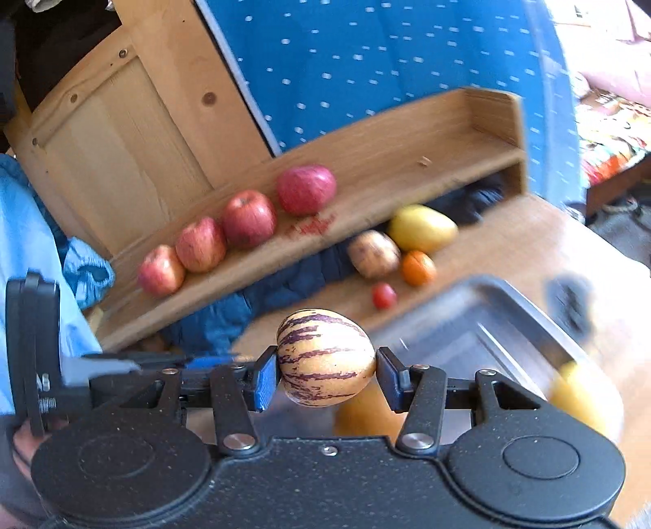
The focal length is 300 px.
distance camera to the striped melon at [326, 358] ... 0.12 m
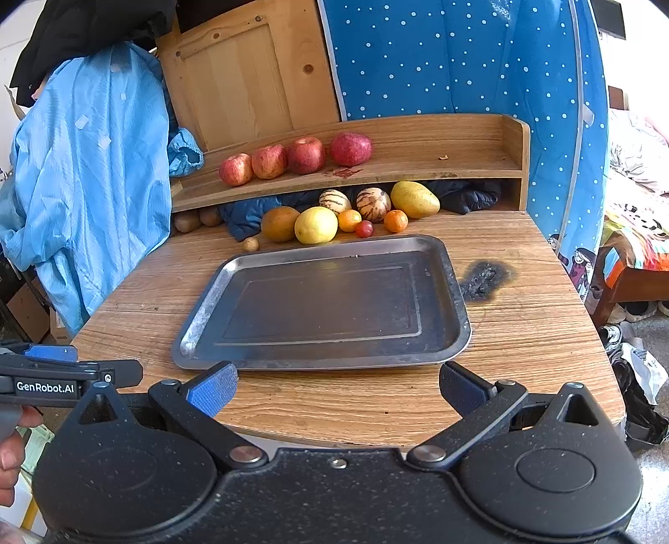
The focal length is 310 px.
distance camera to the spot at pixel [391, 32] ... 0.37 m
